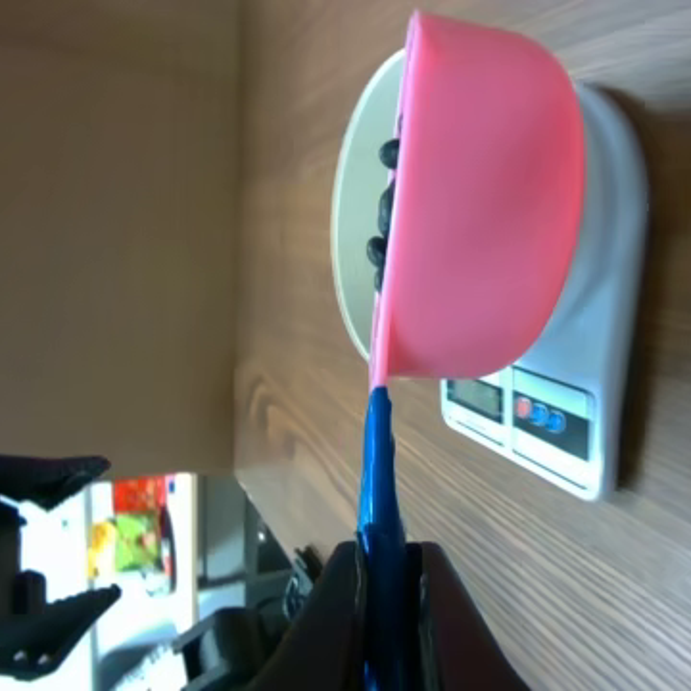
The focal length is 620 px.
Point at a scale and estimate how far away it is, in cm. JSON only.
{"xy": [538, 411], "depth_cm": 35.4}
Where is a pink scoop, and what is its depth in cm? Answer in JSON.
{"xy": [490, 171], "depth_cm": 17.6}
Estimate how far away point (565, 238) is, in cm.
18.6
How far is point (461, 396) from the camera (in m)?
0.427
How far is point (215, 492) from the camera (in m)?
2.497
